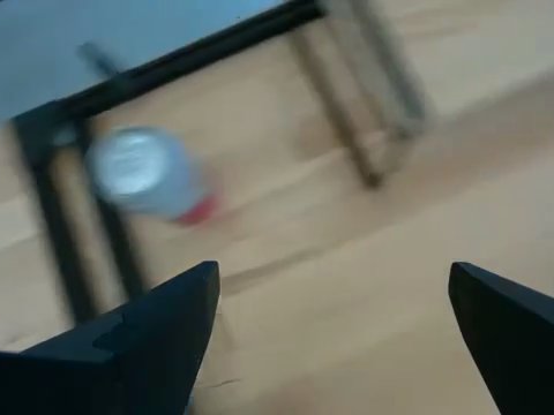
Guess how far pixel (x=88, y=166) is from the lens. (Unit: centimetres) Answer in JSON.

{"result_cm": 40.2}

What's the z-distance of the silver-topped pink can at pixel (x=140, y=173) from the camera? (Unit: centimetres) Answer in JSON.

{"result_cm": 26.8}

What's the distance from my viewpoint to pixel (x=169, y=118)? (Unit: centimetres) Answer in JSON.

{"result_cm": 41.3}

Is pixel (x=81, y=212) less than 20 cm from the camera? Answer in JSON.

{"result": false}

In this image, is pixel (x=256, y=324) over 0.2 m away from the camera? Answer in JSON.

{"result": true}

